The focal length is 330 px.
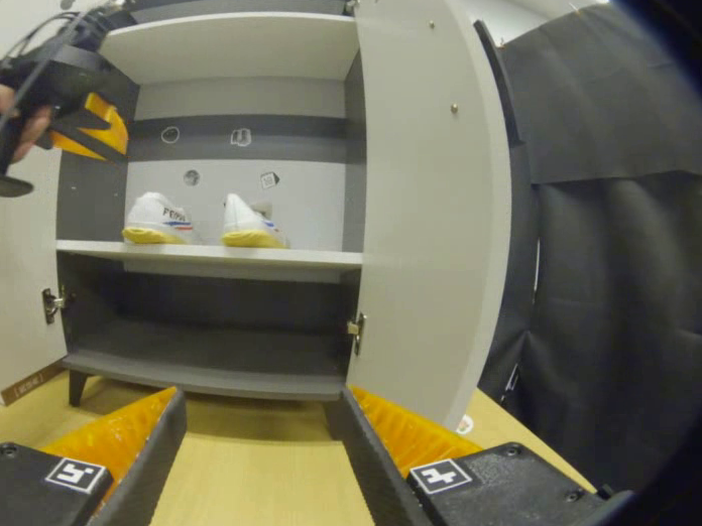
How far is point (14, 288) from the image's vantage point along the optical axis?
0.230 meters

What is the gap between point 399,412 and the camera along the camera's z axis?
0.123 meters

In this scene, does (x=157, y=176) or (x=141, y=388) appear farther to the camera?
(x=157, y=176)

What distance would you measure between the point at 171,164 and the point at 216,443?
0.625 meters

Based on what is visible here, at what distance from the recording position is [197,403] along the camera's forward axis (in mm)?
466

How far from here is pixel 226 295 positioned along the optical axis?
0.615 metres

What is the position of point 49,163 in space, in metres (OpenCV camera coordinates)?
(-0.408, -0.172, 0.285)

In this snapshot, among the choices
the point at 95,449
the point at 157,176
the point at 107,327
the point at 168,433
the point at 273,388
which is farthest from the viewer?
the point at 157,176

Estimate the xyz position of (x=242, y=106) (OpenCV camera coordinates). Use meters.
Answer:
(-0.211, -0.392, 0.599)

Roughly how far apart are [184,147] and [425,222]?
1.926 ft

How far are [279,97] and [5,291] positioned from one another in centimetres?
66.0

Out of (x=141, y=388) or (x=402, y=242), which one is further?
(x=141, y=388)

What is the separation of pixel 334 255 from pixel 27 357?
1.457 ft

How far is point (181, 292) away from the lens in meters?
0.594

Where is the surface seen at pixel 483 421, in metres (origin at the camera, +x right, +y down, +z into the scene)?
(0.304, 0.358, 0.559)

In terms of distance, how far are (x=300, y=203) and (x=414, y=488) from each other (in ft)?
2.083

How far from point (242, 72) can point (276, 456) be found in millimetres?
818

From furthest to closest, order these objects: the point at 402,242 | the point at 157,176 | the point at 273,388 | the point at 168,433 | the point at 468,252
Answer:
the point at 157,176, the point at 273,388, the point at 402,242, the point at 468,252, the point at 168,433

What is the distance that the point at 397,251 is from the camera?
29.8 centimetres

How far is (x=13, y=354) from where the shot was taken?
0.215 metres

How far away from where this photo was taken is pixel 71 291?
362 millimetres

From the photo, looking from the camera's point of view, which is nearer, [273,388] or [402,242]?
[402,242]

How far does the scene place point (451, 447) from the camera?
0.094m
